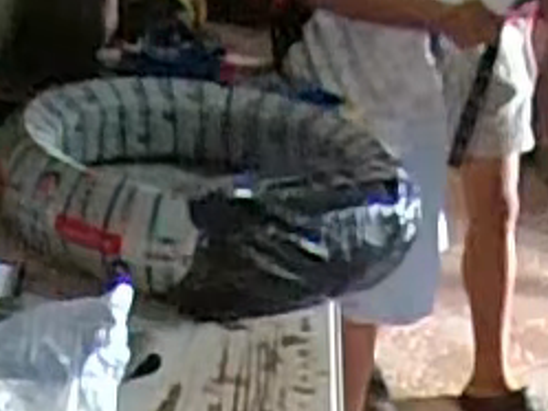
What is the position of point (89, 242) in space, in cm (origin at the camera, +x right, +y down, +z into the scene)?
(-18.9, 3.8, 125.3)

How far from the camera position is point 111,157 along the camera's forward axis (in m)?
1.617

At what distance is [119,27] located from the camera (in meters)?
2.096

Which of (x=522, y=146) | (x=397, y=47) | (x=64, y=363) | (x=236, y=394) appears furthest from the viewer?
(x=522, y=146)

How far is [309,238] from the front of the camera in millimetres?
1282

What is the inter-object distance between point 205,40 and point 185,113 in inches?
34.17

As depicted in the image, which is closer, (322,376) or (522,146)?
(322,376)

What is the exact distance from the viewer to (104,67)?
1.919 meters

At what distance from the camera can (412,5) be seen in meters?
1.837

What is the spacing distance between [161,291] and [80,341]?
0.217 m

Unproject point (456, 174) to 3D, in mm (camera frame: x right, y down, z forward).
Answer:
(385, -65, 2629)

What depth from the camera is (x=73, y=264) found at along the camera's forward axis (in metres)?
1.279

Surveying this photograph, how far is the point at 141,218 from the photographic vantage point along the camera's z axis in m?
1.240

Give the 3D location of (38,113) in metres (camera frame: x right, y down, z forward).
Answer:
(-0.272, -0.107, 1.410)

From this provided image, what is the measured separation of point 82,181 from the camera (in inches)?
49.29

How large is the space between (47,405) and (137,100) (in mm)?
630

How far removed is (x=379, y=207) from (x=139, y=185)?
0.257m

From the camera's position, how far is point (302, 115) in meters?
1.536

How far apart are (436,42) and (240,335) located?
897 mm

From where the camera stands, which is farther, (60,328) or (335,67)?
(335,67)

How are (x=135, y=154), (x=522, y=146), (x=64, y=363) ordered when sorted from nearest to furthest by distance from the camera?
1. (x=64, y=363)
2. (x=135, y=154)
3. (x=522, y=146)

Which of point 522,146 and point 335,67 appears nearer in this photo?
point 335,67

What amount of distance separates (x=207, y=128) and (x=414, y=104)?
0.470m
